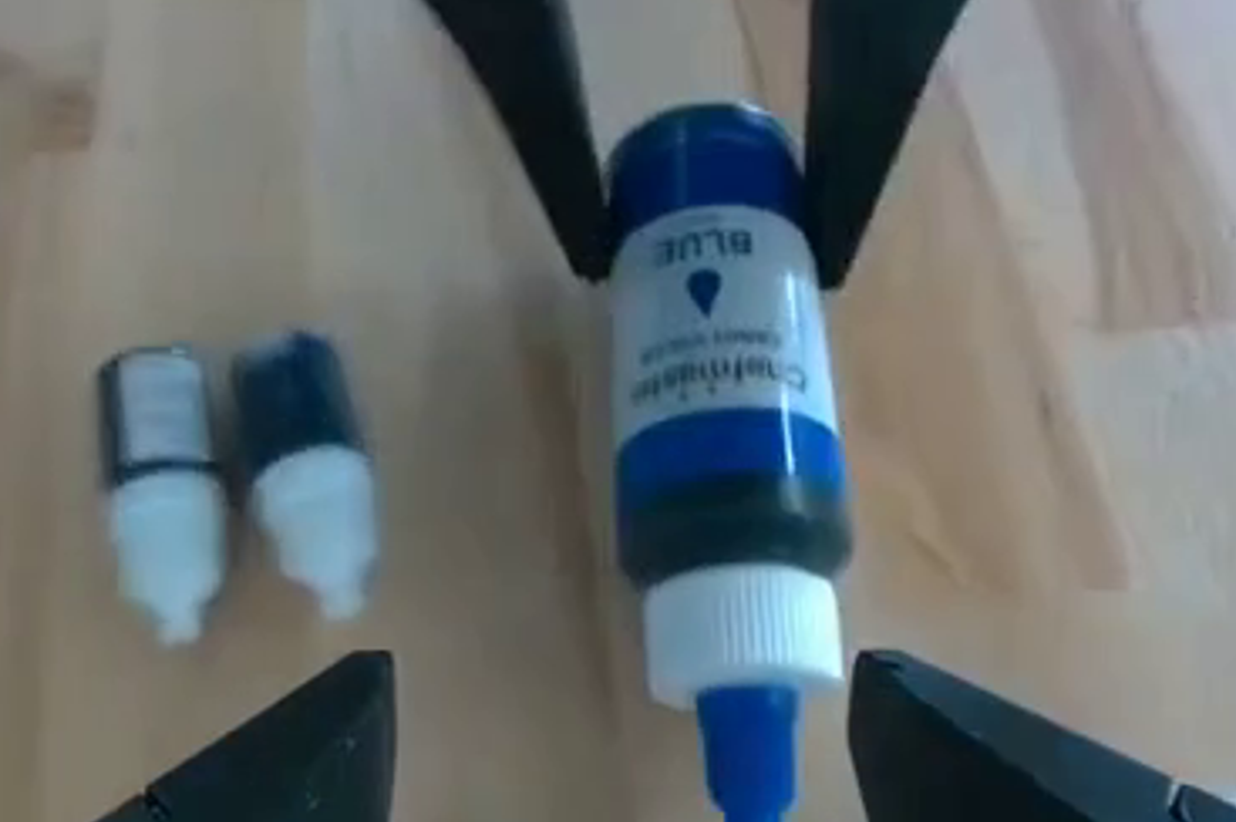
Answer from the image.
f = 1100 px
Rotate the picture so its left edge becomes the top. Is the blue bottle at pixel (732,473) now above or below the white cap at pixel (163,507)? below
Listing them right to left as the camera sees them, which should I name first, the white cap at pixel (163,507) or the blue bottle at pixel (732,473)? the blue bottle
